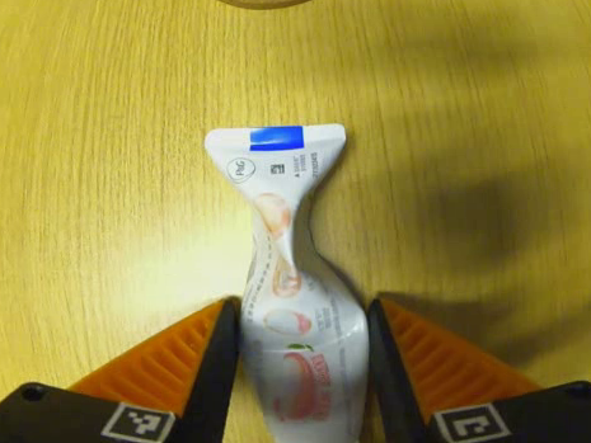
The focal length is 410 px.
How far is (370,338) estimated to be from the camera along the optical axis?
5.37 inches

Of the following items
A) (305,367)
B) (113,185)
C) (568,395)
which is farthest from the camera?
(113,185)

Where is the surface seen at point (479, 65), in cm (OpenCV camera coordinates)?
(7.8, -7.1, 14.6)

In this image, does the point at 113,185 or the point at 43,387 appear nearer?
the point at 43,387

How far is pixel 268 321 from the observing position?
0.438 feet

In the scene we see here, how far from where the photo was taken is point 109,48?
0.507 ft

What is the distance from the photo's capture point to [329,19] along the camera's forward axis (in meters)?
0.150

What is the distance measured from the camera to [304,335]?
13.2 centimetres

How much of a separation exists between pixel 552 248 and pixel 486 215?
0.035 metres

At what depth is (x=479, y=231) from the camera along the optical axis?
14.5cm

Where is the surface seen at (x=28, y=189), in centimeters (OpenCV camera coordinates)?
(-12.0, -1.0, 15.5)

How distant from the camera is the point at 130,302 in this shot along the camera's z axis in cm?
15.3

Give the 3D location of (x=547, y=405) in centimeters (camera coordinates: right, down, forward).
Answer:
(5.8, 5.4, 7.5)

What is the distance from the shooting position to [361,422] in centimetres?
13.9

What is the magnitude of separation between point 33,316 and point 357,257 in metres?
0.145

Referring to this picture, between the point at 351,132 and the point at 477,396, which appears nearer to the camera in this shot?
the point at 477,396

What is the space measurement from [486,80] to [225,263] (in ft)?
0.440

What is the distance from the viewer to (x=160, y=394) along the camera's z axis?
0.096 metres

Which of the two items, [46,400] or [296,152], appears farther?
[296,152]

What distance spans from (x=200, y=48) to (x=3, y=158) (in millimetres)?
113

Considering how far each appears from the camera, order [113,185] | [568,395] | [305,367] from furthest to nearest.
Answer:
[113,185], [305,367], [568,395]

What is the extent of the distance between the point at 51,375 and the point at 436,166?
19.8 centimetres

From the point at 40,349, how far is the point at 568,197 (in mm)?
242
